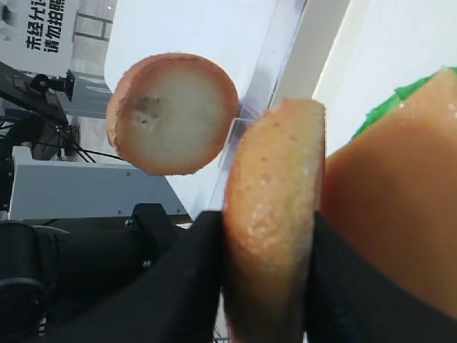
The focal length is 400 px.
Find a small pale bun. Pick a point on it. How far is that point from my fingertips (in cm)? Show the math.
Where the fingertips would meet: at (259, 236), depth ≈ 12.2 cm
Small pale bun: at (172, 107), depth ≈ 28.9 cm
Forward = object depth - fingertip depth = 28.9 - 12.2 = 16.7 cm
Right of the fingertips ≈ -6.2 cm
Down from the fingertips ≈ -5.9 cm
Distance = √(forward² + right² + down²) = √(16.7² + (-6.2)² + (-5.9)²) = 18.8 cm
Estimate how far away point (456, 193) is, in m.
0.128
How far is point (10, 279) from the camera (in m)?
0.355
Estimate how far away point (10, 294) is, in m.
0.353
